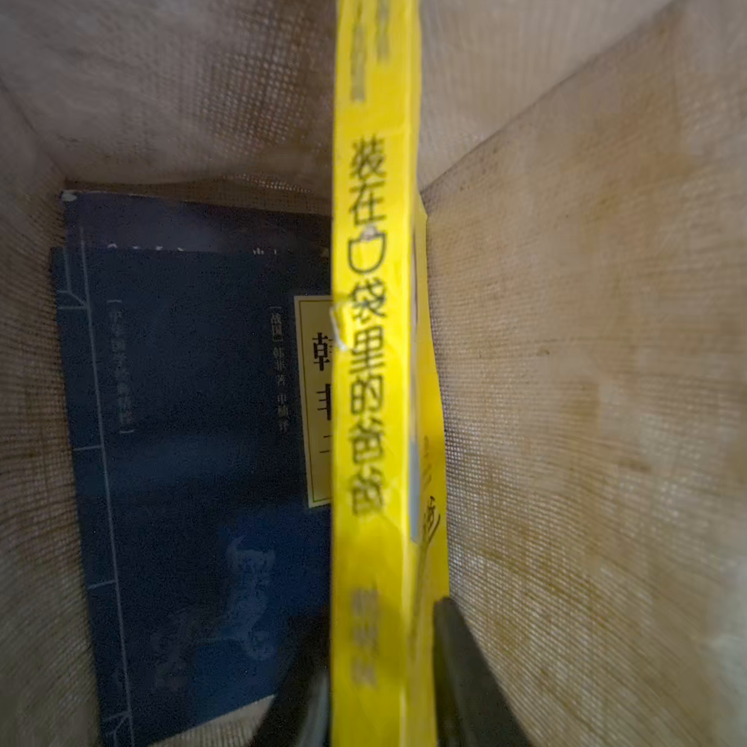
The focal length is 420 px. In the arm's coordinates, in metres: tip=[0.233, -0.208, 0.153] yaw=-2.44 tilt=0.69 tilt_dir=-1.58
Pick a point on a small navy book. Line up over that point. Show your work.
Small navy book: pixel (178, 282)
Where the gripper would land: (275, 506)
Offset right in the picture ≈ -0.040 m
Offset up in the picture ≈ 0.089 m
Picture right, in the arm's axes = (cos(yaw), sin(yaw)) = (cos(-2.44), sin(-2.44)) = (-0.764, -0.645)
Picture up, in the arm's axes = (-sin(yaw), cos(yaw)) = (0.645, -0.764)
Move = offset right × picture right + offset up × picture up = -0.040 × (-0.764, -0.645) + 0.089 × (0.645, -0.764) = (0.088, -0.042) m
New position = tip + move = (0.233, -0.208) + (0.088, -0.042) = (0.321, -0.250) m
Distance to move = √(0.088² + (-0.042)²) = 0.098 m
Lined up before the move (within 0.02 m)? 0.098 ≥ 0.02, so no
